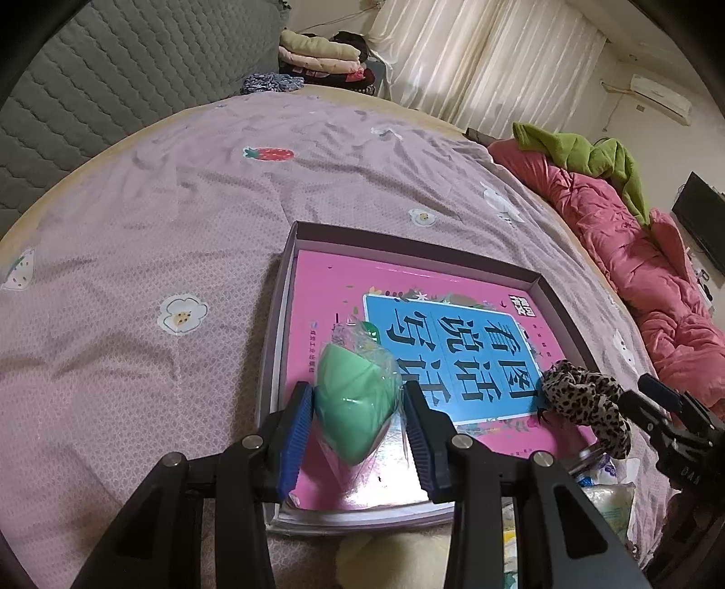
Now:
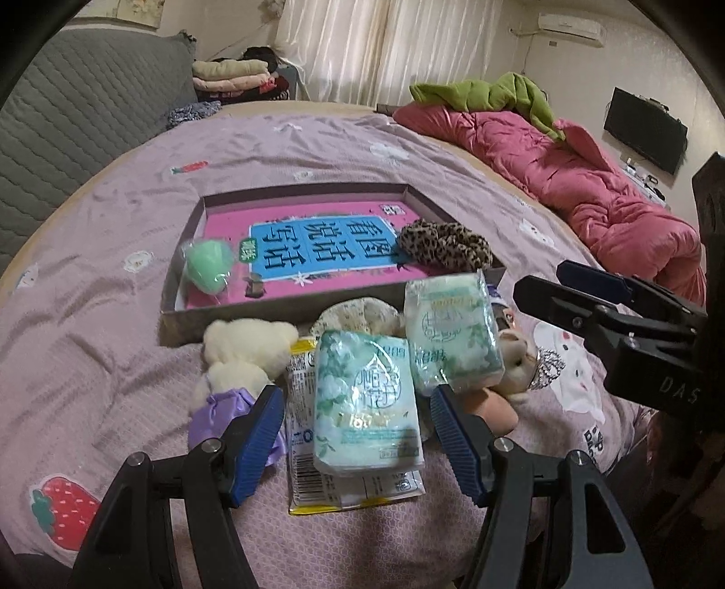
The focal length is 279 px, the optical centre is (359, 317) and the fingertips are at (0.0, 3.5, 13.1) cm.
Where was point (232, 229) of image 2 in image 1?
[339, 295]
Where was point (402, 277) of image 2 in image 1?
[543, 434]
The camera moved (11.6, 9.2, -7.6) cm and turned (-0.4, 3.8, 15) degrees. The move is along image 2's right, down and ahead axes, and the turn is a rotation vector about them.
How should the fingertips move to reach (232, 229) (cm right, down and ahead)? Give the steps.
In image 1: (339, 295)
Lens distortion: too large to triangulate
Depth ≈ 29.7 cm
Right of the camera ≈ -15.2 cm
Down from the camera ≈ -10.4 cm
Offset = (right, down, depth) - fingertips = (-15.2, -10.4, 29.7) - (0.0, 3.5, 13.1) = (-15.2, -13.9, 16.6) cm
Between the fingers? no
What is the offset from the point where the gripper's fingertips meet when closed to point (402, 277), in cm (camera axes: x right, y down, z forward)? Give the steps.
In image 1: (543, 434)
Lens distortion: too large to triangulate
Depth ≈ 26.5 cm
Right of the camera = (x - centre x) · depth / focal length = (402 - 359) · 26.5 / 279 = 4.1 cm
Down from the camera = (y - centre y) · depth / focal length = (277 - 317) · 26.5 / 279 = -3.8 cm
Offset = (right, down, depth) - fingertips = (4.1, -3.8, 26.5) - (0.0, 3.5, 13.1) = (4.1, -7.3, 13.4) cm
Between the fingers? no
